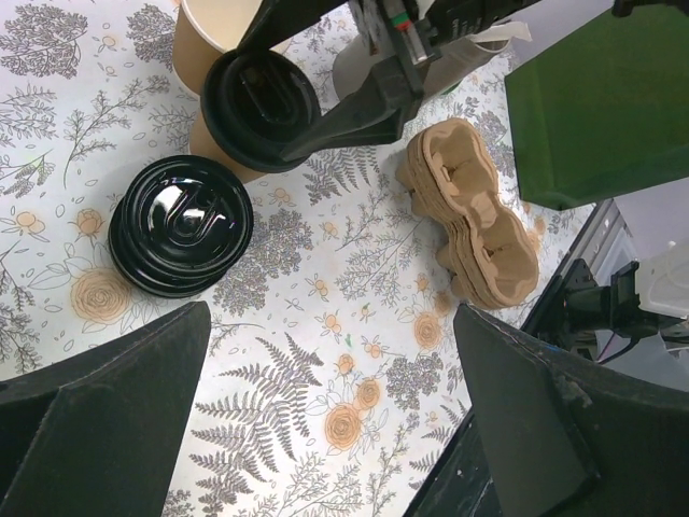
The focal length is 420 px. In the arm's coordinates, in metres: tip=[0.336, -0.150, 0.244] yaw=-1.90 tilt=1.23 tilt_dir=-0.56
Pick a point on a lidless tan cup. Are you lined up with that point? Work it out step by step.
Lidless tan cup: at (211, 26)
Spot straight below the gripper: (180, 350)
Error right in the image ≈ -0.026 m (as if seen from straight overhead; perspective puts the point's pixel right of the landing spot)
Error up in the image ≈ 0.218 m
Image right, in the arm's axes = (cos(yaw), sin(yaw)) = (cos(-1.90), sin(-1.90)) = (-0.323, -0.946)
Image up, in the arm's axes = (-sin(yaw), cos(yaw)) = (0.946, -0.323)
Move = error right · image right + error up · image up = -0.026 · (-0.323, -0.946) + 0.218 · (0.946, -0.323) = (0.215, -0.046) m
New position = tip + move = (0.336, -0.150) + (0.215, -0.046) = (0.551, -0.196) m
Length of the move = √(0.215² + (-0.046)²) = 0.220 m
Lined up (within 0.02 m)? 0.220 ≥ 0.02, so no
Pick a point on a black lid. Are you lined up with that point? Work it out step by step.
Black lid: at (259, 101)
Spot straight below the gripper: (180, 350)
Error right in the image ≈ 0.007 m
Error up in the image ≈ 0.157 m
Image right, in the arm's axes = (cos(yaw), sin(yaw)) = (cos(-1.90), sin(-1.90)) = (-0.323, -0.946)
Image up, in the arm's axes = (-sin(yaw), cos(yaw)) = (0.946, -0.323)
Move = error right · image right + error up · image up = 0.007 · (-0.323, -0.946) + 0.157 · (0.946, -0.323) = (0.146, -0.057) m
New position = tip + move = (0.336, -0.150) + (0.146, -0.057) = (0.482, -0.207) m
Length of the move = √(0.146² + (-0.057)²) = 0.157 m
Lined up (within 0.02 m)? 0.157 ≥ 0.02, so no
